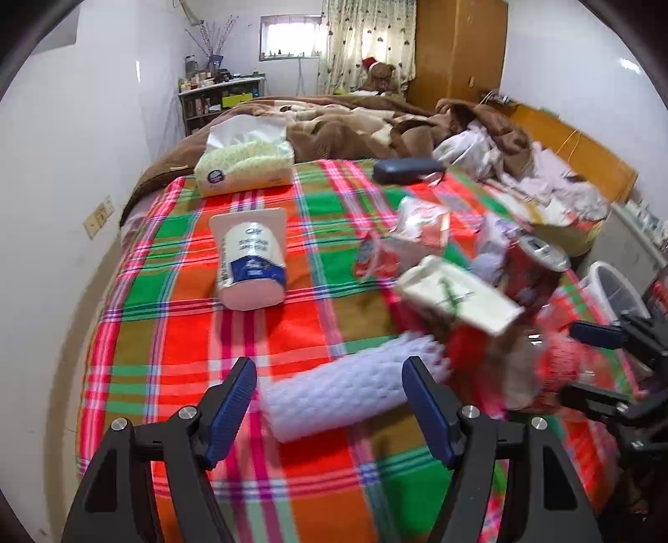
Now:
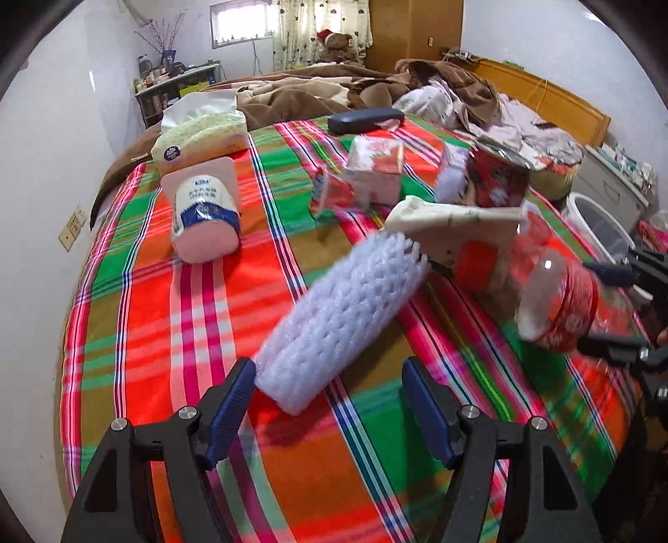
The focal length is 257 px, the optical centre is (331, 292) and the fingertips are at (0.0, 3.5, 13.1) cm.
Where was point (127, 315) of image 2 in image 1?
[162, 348]
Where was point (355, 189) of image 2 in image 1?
[400, 260]
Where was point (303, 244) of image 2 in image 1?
[344, 309]
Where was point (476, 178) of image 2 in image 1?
[511, 270]
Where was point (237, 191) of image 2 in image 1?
[284, 239]
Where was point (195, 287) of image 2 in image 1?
[236, 336]
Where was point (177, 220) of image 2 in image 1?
[226, 268]
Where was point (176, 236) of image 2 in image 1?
[224, 285]
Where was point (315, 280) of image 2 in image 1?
[353, 350]
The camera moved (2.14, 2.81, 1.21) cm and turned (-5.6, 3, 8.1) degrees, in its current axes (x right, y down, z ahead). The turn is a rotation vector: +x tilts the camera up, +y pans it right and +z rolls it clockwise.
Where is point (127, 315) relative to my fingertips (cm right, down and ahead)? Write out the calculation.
Match in image 1: (162, 348)
Lens distortion: too large to triangulate
Depth: about 14.6 cm
Right of the camera: about -15.1 cm
Down from the camera: about 1.7 cm
From the fingertips = (right, down, depth) - fingertips = (-15.1, 1.7, 14.6) - (0.0, 3.5, 13.1) = (-15.1, -1.8, 1.5) cm
Would closing now pinch that exact spot? no
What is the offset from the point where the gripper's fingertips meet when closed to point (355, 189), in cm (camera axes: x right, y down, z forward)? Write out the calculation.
Match in image 1: (400, 260)
Lens distortion: too large to triangulate
Depth: about 20.9 cm
Right of the camera: about 2.1 cm
Down from the camera: about -8.9 cm
From the fingertips = (right, down, depth) - fingertips = (2.1, -8.9, 20.9) - (0.0, 3.5, 13.1) = (2.1, -12.4, 7.8) cm
Would closing now pinch that exact spot? no
